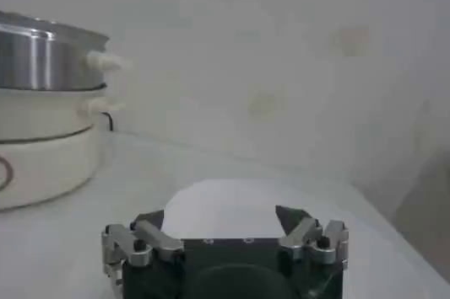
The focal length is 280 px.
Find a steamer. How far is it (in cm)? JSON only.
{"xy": [8, 115], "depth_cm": 29.5}
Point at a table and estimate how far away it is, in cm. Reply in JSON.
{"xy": [38, 251], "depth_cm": 28.1}
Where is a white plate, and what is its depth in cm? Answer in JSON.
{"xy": [248, 204], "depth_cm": 44.4}
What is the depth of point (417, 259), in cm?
39.7
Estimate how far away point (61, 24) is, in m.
0.310
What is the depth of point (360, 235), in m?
0.399
